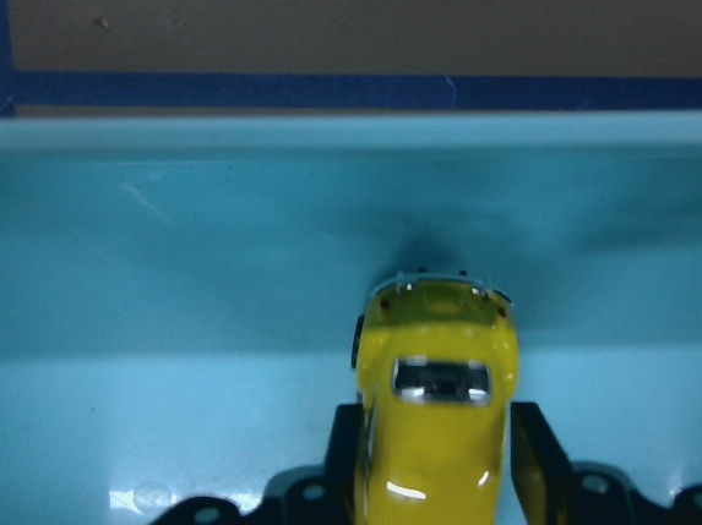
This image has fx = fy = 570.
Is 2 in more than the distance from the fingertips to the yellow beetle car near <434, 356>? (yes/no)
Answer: Yes
